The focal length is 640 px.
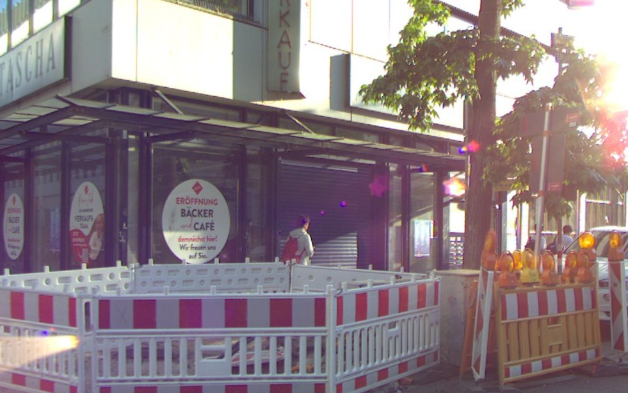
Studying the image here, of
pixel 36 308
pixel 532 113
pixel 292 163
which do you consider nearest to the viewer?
pixel 36 308

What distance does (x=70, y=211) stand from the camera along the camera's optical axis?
1127cm

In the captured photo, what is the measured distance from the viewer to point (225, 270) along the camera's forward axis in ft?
26.8

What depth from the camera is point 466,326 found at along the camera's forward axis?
23.6 feet

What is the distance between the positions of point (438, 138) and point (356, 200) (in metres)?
3.16

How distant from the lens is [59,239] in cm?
1146

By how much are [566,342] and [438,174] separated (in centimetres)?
881

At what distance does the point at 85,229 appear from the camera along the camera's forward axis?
423 inches

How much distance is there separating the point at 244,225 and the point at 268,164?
1.30 meters

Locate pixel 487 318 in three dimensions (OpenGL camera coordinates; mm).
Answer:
(1868, -1271, -7019)

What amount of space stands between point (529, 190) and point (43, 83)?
316 inches

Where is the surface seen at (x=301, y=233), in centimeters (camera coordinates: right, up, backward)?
(-24, -63, -1114)

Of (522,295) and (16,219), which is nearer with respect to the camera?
(522,295)

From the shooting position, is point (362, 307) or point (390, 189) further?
point (390, 189)

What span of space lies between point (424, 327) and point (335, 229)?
638 cm

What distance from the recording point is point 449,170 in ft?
51.6

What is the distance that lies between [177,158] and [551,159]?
13.9 m

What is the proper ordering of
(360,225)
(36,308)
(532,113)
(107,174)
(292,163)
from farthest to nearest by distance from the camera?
(360,225)
(292,163)
(107,174)
(532,113)
(36,308)

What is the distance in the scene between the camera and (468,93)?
32.2ft

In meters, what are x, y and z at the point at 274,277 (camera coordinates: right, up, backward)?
(-0.54, -1.06, -8.54)

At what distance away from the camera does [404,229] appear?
14.7 metres

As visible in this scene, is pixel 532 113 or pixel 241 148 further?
pixel 241 148

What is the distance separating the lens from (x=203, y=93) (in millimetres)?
10573
